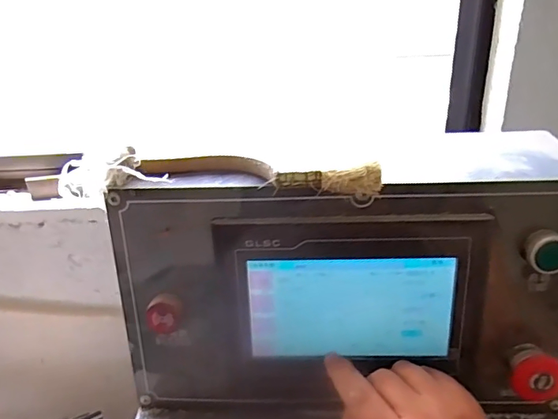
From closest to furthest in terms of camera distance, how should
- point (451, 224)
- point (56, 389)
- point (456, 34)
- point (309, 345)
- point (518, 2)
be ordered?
point (451, 224) → point (309, 345) → point (518, 2) → point (456, 34) → point (56, 389)

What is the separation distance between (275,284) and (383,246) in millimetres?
86

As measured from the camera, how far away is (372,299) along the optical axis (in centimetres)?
36.9

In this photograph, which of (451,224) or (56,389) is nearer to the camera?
(451,224)

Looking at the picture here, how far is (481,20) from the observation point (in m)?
0.741

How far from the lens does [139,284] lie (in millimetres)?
378

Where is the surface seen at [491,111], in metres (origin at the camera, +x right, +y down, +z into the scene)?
(0.330, -0.153, 0.759)

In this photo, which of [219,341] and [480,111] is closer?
[219,341]

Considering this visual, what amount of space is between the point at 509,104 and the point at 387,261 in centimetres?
47.8

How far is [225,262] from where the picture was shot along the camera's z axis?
36.4cm

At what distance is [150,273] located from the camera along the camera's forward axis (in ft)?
1.229

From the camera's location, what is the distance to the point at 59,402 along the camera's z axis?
102.9cm

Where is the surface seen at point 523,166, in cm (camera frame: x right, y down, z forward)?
(18.3, -3.2, 36.4)

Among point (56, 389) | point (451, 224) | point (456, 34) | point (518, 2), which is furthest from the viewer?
point (56, 389)

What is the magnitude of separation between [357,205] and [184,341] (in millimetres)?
181

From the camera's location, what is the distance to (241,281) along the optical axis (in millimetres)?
371

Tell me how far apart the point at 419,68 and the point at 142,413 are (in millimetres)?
677

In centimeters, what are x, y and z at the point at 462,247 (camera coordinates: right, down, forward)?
(13.2, 2.8, 35.0)

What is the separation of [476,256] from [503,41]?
48.4 centimetres

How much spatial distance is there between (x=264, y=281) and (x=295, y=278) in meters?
0.024

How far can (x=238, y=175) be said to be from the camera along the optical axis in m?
0.362

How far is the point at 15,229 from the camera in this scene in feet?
2.798

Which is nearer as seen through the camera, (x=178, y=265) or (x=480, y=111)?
(x=178, y=265)
